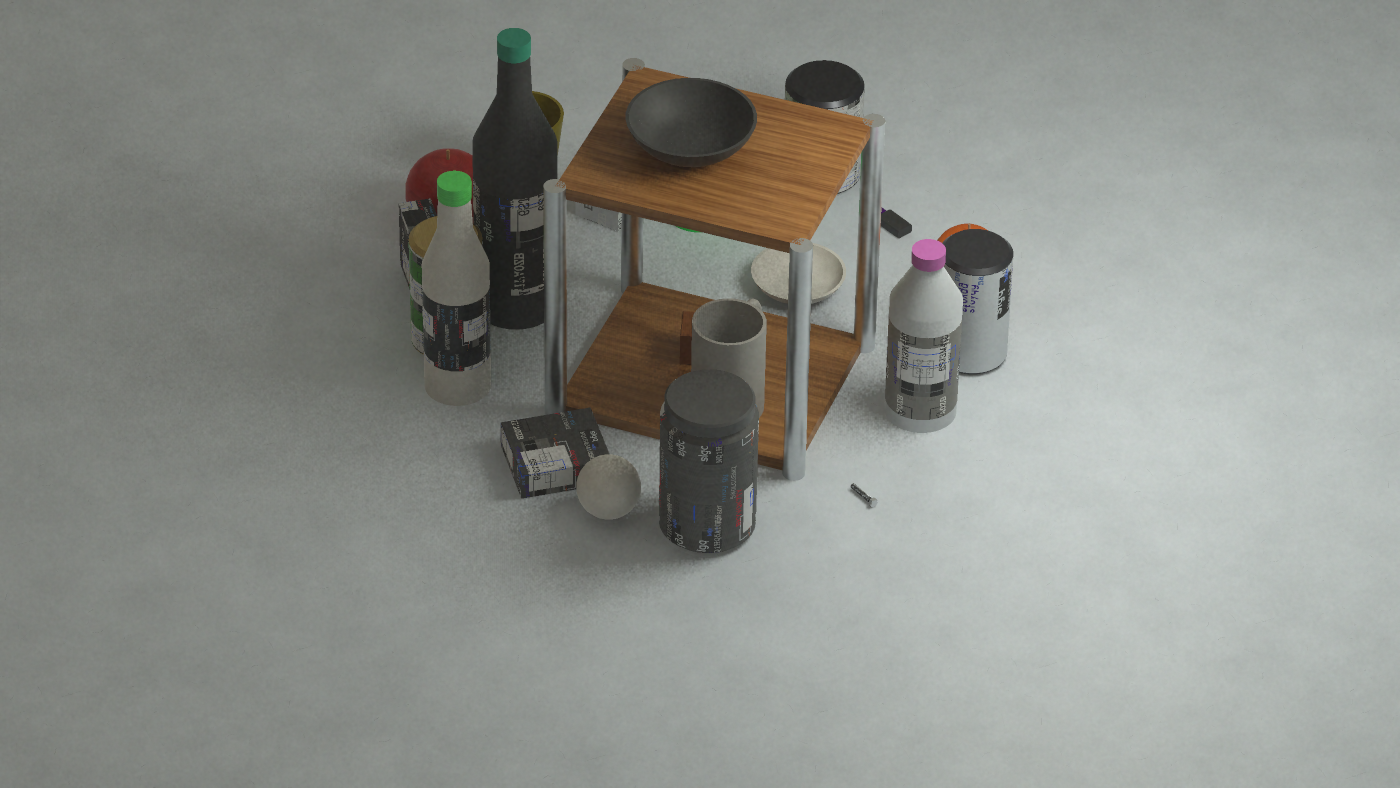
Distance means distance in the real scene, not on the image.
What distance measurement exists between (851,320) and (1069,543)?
357mm

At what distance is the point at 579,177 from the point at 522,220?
0.579ft

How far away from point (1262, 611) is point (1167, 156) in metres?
0.646

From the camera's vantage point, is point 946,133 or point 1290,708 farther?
point 946,133

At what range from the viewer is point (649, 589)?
4709 mm

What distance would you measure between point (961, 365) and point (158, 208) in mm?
779

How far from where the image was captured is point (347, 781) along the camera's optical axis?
177.98 inches

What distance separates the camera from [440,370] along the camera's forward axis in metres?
4.873

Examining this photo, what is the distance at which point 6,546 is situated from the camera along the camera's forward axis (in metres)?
4.740

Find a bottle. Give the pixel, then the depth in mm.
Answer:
(456, 301), 4818 mm

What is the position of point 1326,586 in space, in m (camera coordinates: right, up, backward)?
(0.542, -0.167, -4.725)

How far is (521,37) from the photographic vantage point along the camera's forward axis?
4816 mm

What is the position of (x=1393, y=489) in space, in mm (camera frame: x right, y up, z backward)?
(613, -84, -4825)

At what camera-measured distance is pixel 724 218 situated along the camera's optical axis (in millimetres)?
4693

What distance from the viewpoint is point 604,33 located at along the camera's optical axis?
533.4cm

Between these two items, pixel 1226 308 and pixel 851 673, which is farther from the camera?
pixel 1226 308

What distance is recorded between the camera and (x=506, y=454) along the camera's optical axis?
15.854 feet
